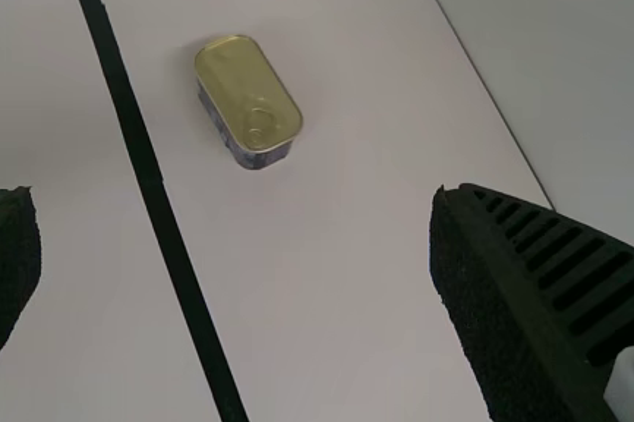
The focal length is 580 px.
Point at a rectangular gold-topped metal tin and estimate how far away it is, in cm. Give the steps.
Pixel: (254, 113)
Edges: (209, 43), (281, 157)
Size in the image = √((281 - 209)² + (157 - 43)²) = 135 px
Actual size ≈ 10.7 cm
Distance = focal length × actual size / size in the image = 580 × 10.7 / 135 = 46.0 cm
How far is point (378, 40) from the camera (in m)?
0.533
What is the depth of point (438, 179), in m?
0.488
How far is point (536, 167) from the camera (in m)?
0.498
